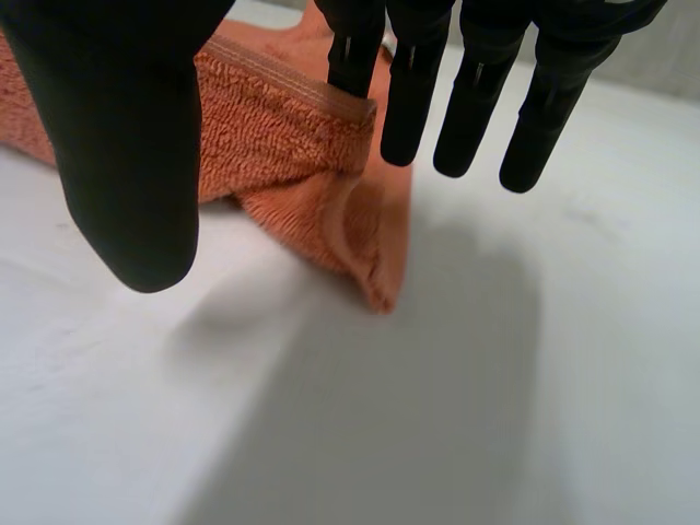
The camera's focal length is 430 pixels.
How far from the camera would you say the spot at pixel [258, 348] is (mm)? 125mm from the camera.
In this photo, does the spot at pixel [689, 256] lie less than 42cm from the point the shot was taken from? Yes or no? Yes.
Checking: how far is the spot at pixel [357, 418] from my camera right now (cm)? It's 11.5cm away.
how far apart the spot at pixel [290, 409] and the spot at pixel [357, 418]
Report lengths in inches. roughly 0.7in
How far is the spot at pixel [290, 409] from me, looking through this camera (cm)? 11.4cm.
